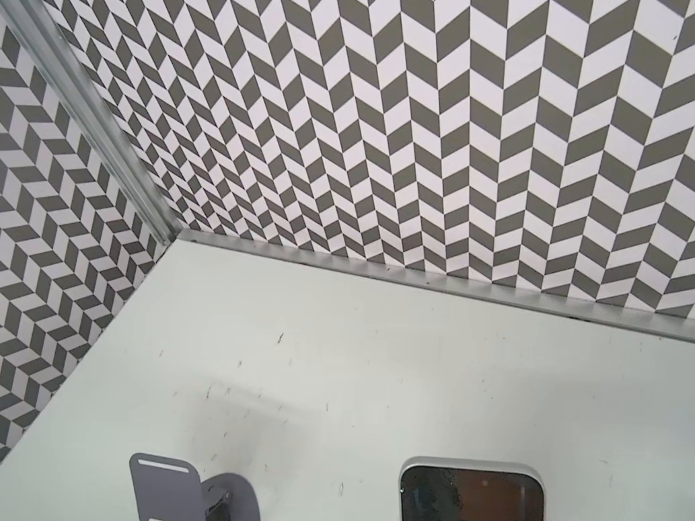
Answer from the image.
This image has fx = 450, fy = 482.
Operator: pixel (181,192) further than 0.8m from cam
Robot: nope
Operator: For the log: distance between pixel (344,244) and pixel (515,56) (metres)?
Robot: The real-world distance between pixel (344,244) and pixel (515,56) is approximately 0.266m.
Operator: If you measured straight from pixel (522,284) to pixel (181,192) with a ruler, what would you get (metres)?
Robot: A string stretched from pixel (522,284) to pixel (181,192) would measure 0.432m.
Operator: Need the farther of pixel (188,113) and pixel (515,56) from the camera.
Robot: When pixel (188,113) and pixel (515,56) are compared by camera distance, the farther is pixel (188,113).
Operator: So how far away from us is pixel (368,180) in this picture (metres)?
Robot: The camera depth at pixel (368,180) is 0.456m.
Operator: Pixel (186,87) and pixel (344,244): which one is nearer to the camera?
Robot: Comparing how far pixel (186,87) and pixel (344,244) are from the camera, the nearer is pixel (186,87).
Operator: how far away is pixel (522,284) from the camera in this shot
In metres, please.
Robot: Measured from the camera, pixel (522,284) is 0.474m away.
